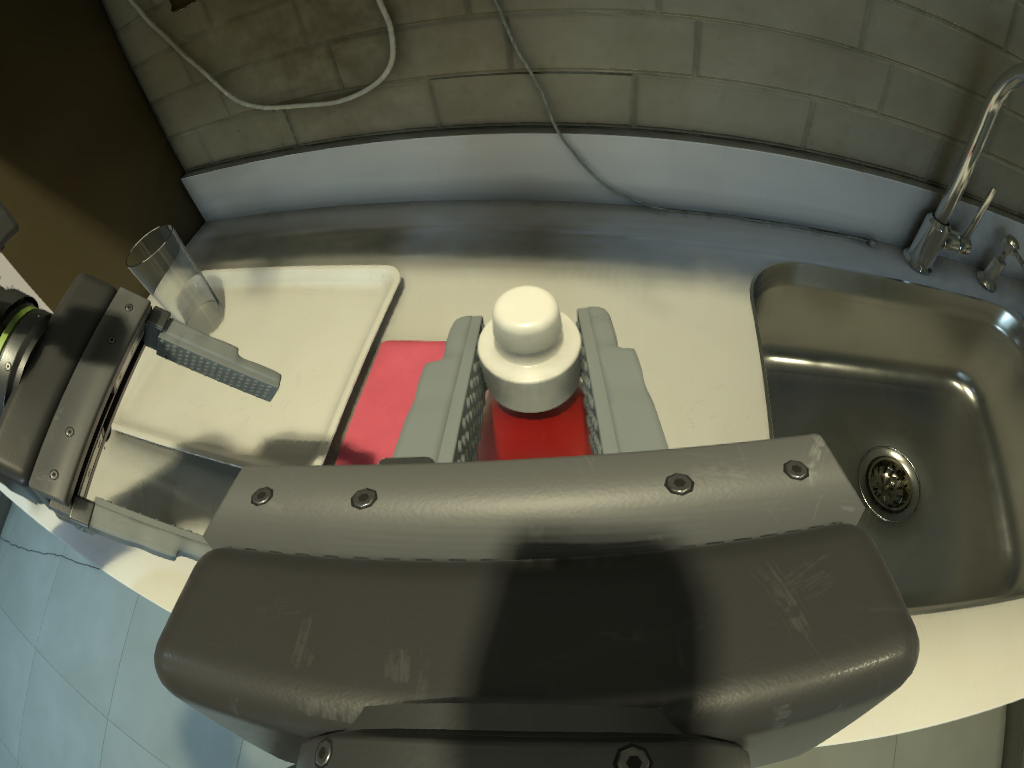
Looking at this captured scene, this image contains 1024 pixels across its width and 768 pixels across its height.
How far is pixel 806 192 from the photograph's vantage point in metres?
0.498

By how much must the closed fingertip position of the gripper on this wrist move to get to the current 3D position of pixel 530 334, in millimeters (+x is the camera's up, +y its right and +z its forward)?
(-3, -2, -41)

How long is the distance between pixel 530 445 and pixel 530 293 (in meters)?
0.052

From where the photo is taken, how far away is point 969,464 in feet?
1.558

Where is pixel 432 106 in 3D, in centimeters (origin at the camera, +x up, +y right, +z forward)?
(35.4, -10.2, 53.2)

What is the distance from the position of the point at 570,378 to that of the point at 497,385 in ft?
0.069

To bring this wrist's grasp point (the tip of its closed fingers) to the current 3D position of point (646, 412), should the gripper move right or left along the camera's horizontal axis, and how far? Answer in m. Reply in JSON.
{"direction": "right", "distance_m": 0.024}

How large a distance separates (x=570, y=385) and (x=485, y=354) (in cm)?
2.6

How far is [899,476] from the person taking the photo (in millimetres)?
506

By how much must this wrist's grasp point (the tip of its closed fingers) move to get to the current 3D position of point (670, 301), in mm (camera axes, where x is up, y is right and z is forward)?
(72, 163, 324)

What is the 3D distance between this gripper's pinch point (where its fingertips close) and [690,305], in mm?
374

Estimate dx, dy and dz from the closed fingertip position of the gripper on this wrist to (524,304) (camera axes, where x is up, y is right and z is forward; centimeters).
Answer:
(0.5, -0.4, -3.8)

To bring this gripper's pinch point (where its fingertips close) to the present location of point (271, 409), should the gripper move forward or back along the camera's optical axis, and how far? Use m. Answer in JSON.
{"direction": "forward", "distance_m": 0.299}

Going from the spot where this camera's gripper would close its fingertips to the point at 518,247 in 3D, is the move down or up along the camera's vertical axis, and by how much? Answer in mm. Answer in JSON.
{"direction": "up", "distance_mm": 149}

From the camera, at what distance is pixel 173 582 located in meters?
0.362

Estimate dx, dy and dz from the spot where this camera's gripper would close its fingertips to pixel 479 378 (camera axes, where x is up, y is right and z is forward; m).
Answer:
(-0.015, -0.017, -0.022)

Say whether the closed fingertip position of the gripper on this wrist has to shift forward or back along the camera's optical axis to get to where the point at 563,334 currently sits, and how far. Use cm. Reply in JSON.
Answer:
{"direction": "back", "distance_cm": 2.7}

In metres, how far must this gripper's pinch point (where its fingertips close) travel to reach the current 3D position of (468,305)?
0.362

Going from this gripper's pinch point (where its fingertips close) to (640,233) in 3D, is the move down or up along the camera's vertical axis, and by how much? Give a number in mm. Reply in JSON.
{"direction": "up", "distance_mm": 170}

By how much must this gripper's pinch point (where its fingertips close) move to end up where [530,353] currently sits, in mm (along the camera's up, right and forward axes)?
(-8, -2, -36)
